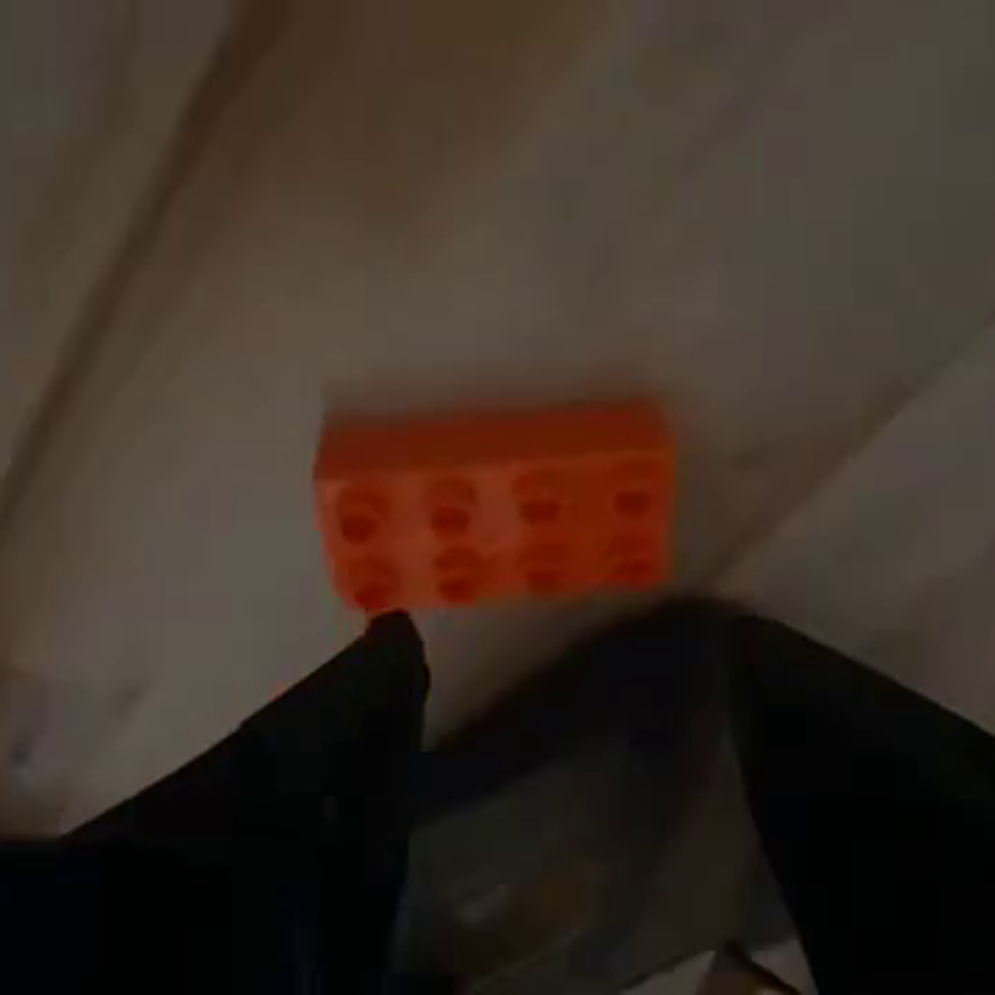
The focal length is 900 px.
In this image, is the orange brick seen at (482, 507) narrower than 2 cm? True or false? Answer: False
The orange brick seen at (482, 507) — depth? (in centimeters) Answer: ~16.5 cm
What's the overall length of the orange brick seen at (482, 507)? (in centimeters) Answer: ~6.5 cm
